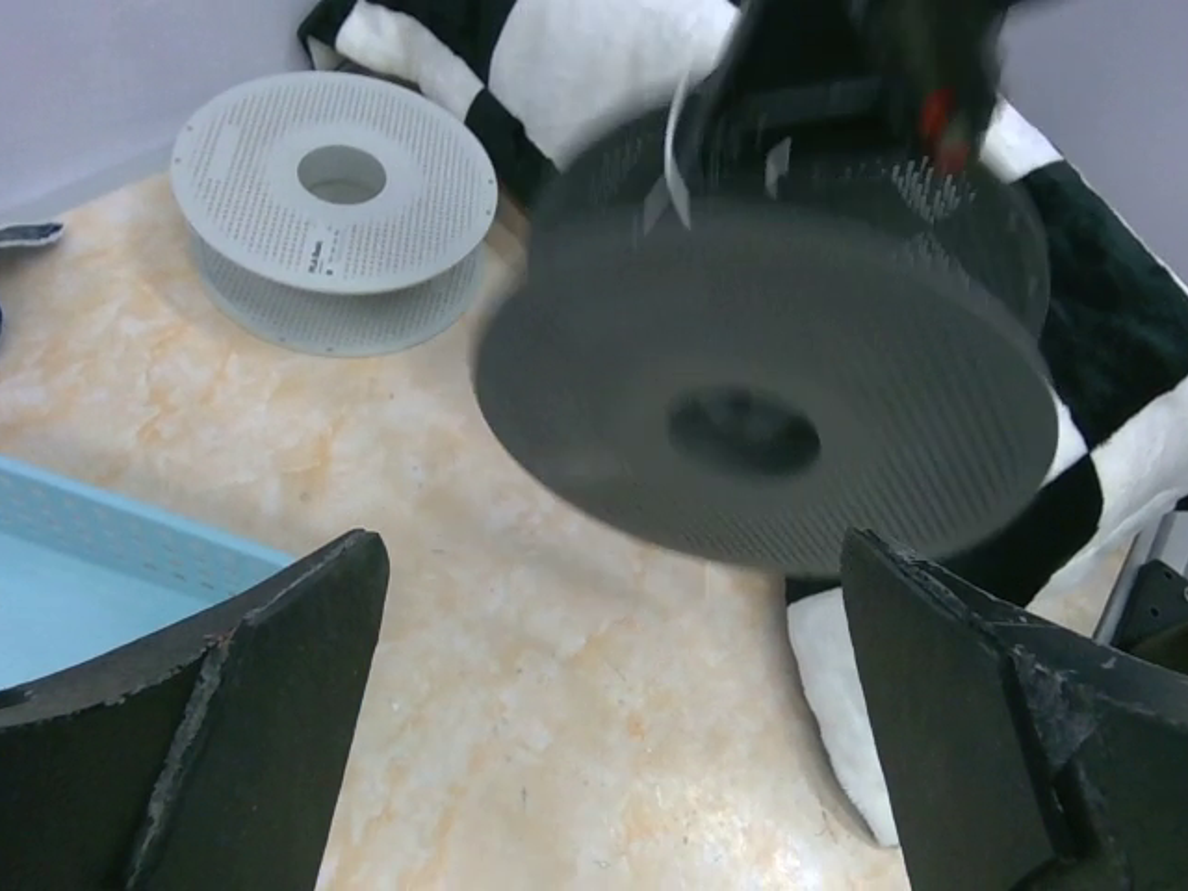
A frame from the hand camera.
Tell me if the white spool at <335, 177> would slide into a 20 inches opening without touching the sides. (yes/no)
yes
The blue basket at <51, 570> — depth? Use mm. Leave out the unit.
409
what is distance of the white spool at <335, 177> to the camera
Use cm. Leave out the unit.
53.3
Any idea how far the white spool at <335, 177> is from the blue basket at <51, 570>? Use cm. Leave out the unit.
29.3
